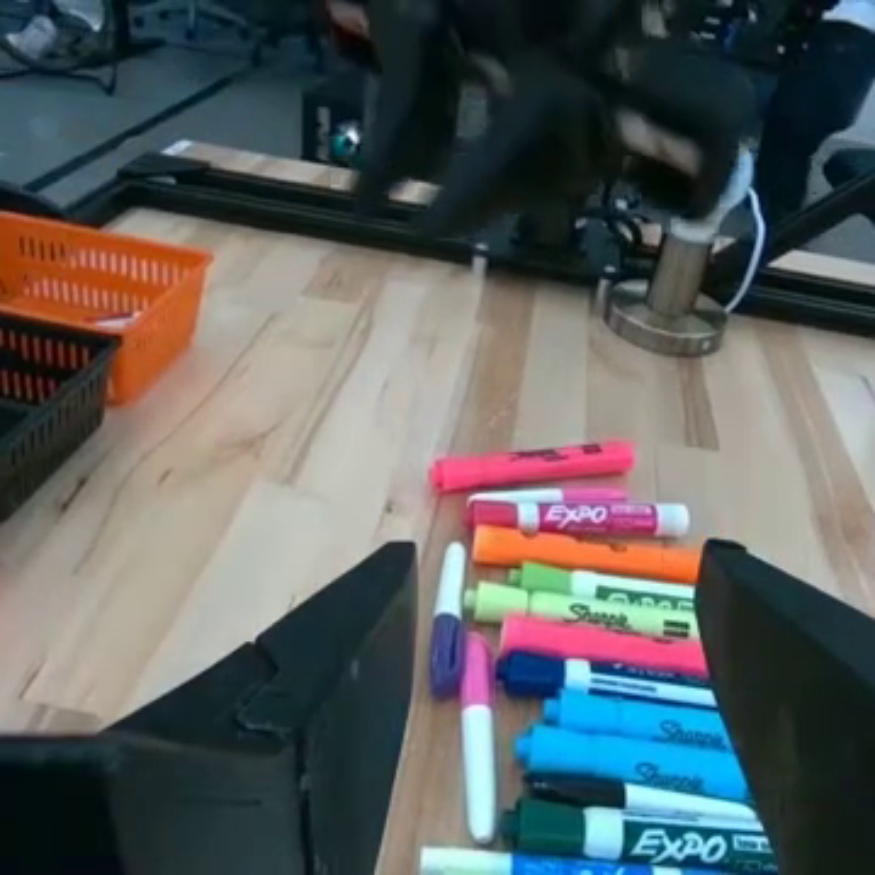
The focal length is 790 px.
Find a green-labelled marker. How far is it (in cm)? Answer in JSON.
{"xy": [543, 579], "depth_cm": 36.9}
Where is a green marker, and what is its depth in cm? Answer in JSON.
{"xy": [494, 599], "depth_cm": 35.5}
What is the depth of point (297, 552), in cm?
38.0
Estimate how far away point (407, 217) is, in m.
0.701
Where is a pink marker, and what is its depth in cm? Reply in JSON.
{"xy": [574, 518], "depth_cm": 40.4}
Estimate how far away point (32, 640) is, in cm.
32.0
